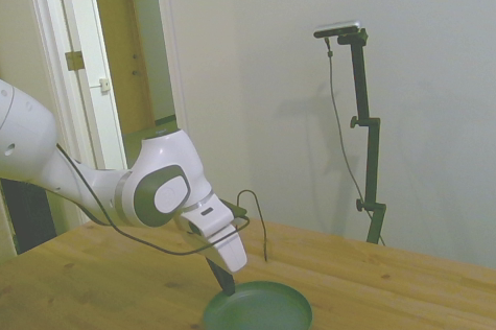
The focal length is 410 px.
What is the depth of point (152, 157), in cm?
64.8
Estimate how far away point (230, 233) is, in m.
0.674
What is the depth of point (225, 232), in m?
0.674
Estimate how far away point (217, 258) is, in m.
0.702
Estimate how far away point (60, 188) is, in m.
0.627
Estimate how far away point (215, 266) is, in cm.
76.5
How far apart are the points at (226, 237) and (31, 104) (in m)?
0.363
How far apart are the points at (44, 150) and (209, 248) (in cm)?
34.7
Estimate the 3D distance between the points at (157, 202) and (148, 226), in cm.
4.1
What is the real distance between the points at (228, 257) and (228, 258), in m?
0.002
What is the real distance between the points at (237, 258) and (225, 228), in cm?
5.4
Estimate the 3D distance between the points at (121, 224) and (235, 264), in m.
0.199
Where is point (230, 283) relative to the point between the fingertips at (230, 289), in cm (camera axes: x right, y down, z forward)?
-0.1, -1.7, -1.6
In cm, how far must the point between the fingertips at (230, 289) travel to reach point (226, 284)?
2.8
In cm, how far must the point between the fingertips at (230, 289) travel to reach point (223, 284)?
3.2
